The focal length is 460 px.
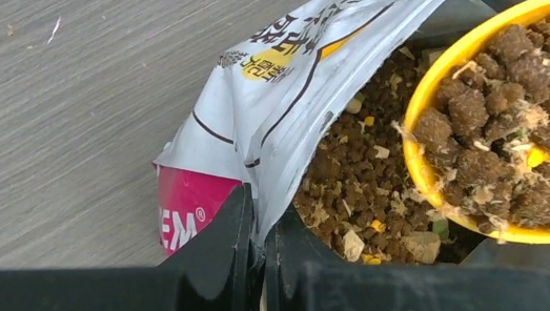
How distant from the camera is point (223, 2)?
0.402m

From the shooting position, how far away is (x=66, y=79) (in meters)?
0.374

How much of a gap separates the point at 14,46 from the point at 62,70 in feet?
0.147

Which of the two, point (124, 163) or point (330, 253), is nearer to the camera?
point (330, 253)

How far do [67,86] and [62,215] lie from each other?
4.20 inches

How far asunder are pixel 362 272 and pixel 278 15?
39.5cm

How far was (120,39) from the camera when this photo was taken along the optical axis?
38.4cm

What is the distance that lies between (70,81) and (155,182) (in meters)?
0.111

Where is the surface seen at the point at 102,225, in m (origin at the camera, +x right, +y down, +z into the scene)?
(-0.139, 0.056, 0.364)

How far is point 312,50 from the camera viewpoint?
0.423 feet

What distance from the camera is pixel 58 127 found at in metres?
0.368

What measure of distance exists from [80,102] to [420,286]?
384 millimetres

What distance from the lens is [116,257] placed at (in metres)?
0.362

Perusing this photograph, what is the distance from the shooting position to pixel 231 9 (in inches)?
15.84

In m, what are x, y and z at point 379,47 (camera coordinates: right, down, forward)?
(0.025, -0.026, 0.109)

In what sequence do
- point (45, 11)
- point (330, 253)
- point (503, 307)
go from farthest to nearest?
point (45, 11)
point (330, 253)
point (503, 307)

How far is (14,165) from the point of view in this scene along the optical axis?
0.359 metres

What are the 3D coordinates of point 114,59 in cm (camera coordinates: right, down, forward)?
(-13.7, -8.2, 38.2)

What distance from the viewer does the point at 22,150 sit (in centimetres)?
36.2

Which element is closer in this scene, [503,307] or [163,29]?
[503,307]

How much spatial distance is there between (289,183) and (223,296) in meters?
0.041

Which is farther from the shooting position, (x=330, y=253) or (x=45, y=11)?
(x=45, y=11)

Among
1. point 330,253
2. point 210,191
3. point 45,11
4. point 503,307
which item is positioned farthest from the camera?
point 45,11
